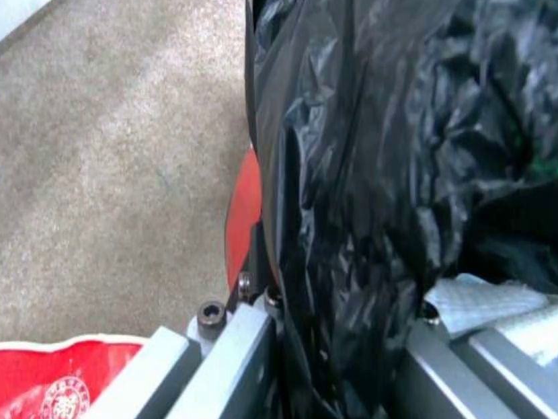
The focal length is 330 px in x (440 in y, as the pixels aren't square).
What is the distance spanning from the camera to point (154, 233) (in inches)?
15.59

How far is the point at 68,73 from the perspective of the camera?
1.403 feet

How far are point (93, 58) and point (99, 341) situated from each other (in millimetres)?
304

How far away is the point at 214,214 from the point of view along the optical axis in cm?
43.3

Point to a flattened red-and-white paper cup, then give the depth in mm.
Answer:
(33,395), 279 mm

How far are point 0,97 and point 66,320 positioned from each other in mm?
229

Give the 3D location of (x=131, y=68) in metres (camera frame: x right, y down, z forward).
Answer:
(-0.217, -0.155, 0.469)

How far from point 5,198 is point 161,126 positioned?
192 mm

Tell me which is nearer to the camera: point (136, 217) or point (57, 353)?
point (57, 353)

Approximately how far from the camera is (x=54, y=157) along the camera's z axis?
383 millimetres

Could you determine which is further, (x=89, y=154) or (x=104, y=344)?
(x=89, y=154)

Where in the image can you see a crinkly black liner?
(411, 139)

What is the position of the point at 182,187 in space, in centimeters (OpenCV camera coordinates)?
(-12.9, -2.2, 43.0)

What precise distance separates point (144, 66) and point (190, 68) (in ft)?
0.228

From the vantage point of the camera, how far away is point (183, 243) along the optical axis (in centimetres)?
40.5

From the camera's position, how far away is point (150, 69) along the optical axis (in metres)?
0.481

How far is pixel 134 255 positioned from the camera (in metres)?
0.378

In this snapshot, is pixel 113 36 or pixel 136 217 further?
pixel 113 36

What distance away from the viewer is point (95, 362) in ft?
1.011
